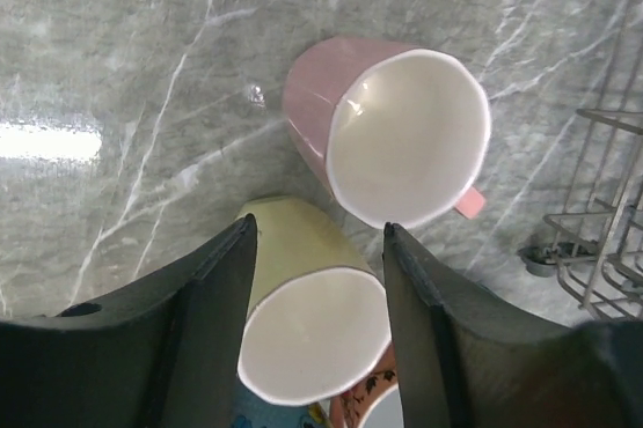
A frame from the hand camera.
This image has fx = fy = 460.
Prompt: Which horizontal direction in the frame leads the mug @ (x=389, y=118) to the light blue cup @ (x=263, y=427)?
Response: left

Prompt: The light blue cup @ (x=263, y=427) is the goal: which vertical direction on screen gets the mug @ (x=389, y=118) there?
Response: down

Prompt: do the fingertips overshoot the mug @ (x=389, y=118) when the gripper goes 24 centimeters forward? Answer yes or no.
Response: yes

